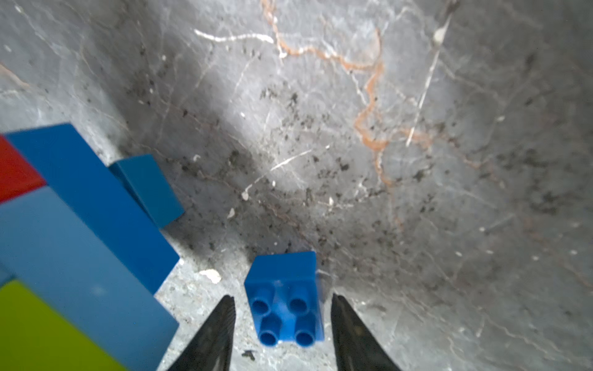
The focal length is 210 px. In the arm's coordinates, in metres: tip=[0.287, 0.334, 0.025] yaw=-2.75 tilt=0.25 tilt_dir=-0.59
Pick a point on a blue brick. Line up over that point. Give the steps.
Blue brick: pixel (281, 282)
Spot straight below the gripper: (287, 304)
Offset right in the image ≈ -0.002 m
Offset up in the image ≈ 0.015 m
Image right, in the arm's axes = (cos(yaw), sin(yaw)) = (cos(-2.75), sin(-2.75)) = (-0.924, -0.382)
Image up, in the arm's axes = (-sin(yaw), cos(yaw)) = (0.382, -0.924)
Move = offset right × image right + offset up × image up = -0.002 × (-0.924, -0.382) + 0.015 × (0.382, -0.924) = (0.008, -0.013) m
Goal = tip + move = (0.287, 0.334) + (0.008, -0.013) = (0.295, 0.321) m
Length of the move = √(0.008² + (-0.013)²) = 0.015 m
Already lined up (within 0.02 m)? 0.015 < 0.02, so yes
